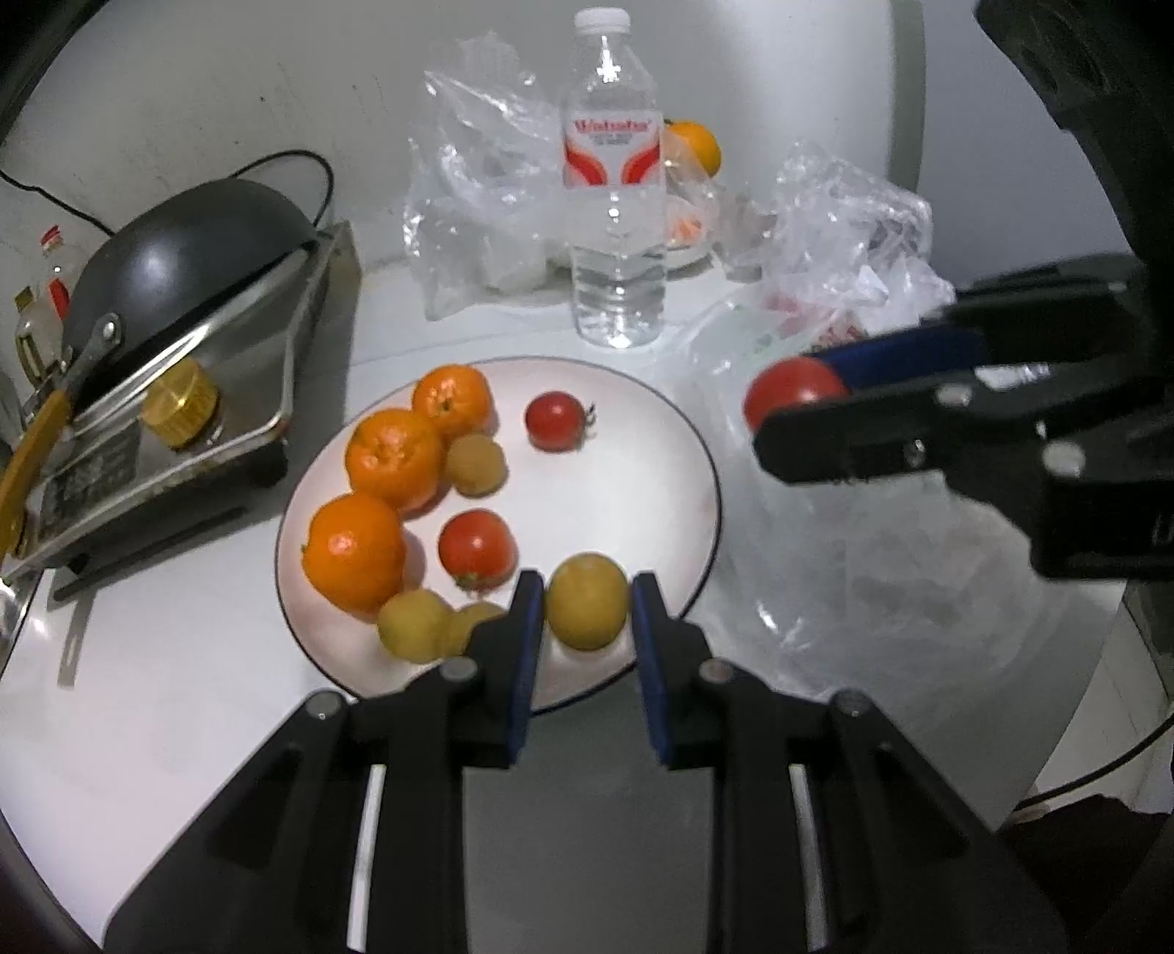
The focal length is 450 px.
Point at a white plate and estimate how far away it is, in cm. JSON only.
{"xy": [637, 498], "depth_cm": 18.7}
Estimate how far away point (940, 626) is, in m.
0.133
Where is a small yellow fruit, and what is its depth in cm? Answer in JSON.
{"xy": [450, 641], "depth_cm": 12.5}
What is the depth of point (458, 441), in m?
0.184
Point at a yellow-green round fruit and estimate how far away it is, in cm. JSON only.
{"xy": [588, 588], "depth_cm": 11.3}
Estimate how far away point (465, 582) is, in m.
0.148
